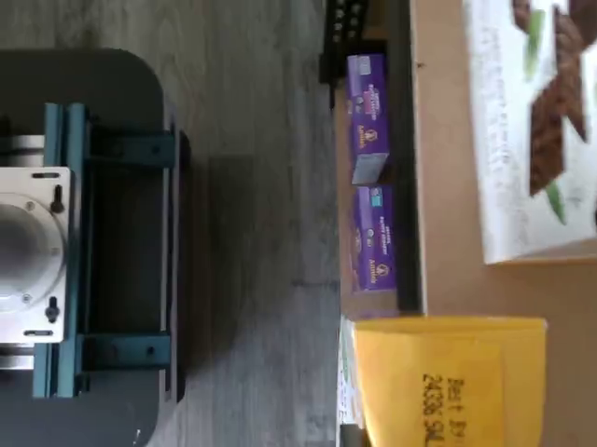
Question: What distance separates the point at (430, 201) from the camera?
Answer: 289 mm.

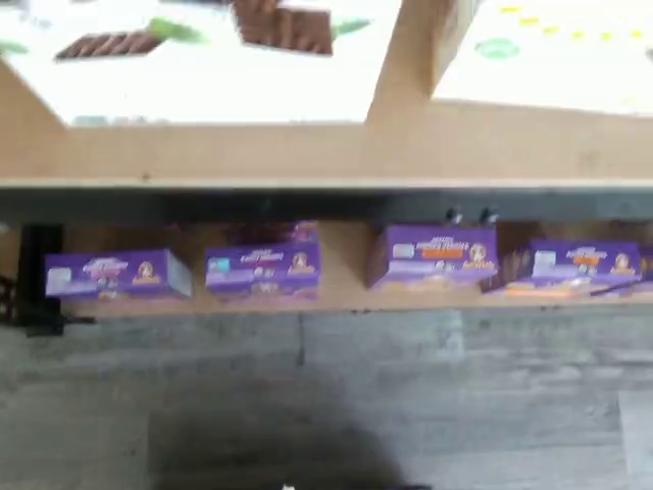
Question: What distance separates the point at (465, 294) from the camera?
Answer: 990 mm.

